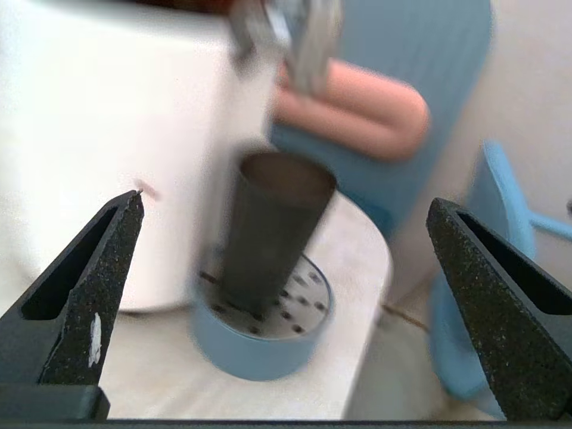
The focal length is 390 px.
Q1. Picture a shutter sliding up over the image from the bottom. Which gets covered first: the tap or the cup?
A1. the cup

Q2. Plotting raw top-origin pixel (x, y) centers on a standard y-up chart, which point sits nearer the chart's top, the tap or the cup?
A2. the cup

